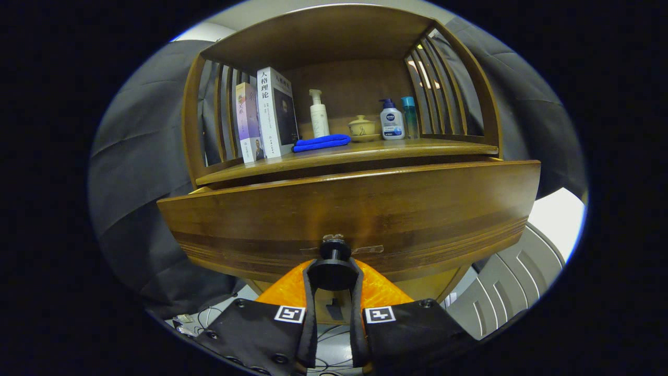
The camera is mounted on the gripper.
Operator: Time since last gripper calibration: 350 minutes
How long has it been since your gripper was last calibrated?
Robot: It has been 350 minutes since my gripper was last calibrated.
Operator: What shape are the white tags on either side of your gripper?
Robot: Square
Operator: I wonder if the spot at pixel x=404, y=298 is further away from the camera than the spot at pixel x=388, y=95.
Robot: Nope.
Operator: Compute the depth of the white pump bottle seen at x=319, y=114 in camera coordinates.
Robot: About 0.401 m.
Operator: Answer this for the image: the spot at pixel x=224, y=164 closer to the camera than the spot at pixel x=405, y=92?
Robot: Yep.
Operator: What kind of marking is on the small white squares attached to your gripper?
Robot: Black blocky marker patterns
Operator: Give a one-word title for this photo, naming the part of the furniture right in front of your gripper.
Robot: Drawer
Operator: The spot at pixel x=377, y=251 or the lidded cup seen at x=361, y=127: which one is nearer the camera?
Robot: The spot at pixel x=377, y=251.
